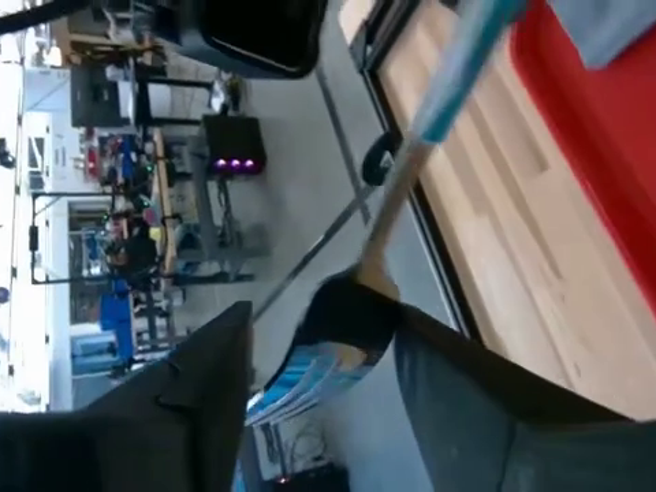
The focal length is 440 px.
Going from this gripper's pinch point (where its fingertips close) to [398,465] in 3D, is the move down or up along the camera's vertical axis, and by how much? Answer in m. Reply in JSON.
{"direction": "down", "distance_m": 1.109}

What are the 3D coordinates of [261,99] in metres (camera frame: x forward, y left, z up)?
(3.956, 0.604, 1.323)

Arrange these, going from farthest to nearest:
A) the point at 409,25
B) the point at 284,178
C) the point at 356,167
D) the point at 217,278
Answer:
the point at 217,278 → the point at 284,178 → the point at 356,167 → the point at 409,25

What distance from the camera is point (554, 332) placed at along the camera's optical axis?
0.50 m

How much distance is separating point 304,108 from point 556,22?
2806 millimetres

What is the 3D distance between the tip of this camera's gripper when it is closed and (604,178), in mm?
427

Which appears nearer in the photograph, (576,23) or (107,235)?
(576,23)

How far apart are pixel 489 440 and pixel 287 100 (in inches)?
139.66

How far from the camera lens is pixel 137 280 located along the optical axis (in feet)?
12.26

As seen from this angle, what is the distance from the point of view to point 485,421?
0.07m

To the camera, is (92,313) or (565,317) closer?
(565,317)

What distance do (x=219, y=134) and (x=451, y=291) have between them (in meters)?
3.59

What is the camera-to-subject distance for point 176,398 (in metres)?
0.06

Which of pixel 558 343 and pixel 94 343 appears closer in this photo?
pixel 558 343

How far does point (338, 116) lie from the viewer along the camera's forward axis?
270.9 centimetres

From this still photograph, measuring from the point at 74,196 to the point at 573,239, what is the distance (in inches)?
189.44

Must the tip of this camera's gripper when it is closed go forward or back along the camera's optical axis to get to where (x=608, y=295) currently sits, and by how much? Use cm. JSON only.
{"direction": "forward", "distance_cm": 33.9}

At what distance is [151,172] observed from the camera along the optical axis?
382.0cm

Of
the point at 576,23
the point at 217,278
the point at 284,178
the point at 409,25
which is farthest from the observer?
the point at 217,278

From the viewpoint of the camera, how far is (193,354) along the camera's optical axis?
7.4cm

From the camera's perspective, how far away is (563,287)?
49.0 centimetres

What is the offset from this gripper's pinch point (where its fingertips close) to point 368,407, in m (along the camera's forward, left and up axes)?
(2.427, -0.223, -0.902)

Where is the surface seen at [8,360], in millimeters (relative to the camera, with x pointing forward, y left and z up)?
(3896, 3022, -1082)

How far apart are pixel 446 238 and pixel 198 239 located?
3.43 metres

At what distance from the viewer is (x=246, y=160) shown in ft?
12.63

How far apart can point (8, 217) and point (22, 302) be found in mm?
855

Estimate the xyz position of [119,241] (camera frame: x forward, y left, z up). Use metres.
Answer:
(3.760, 1.845, 0.042)
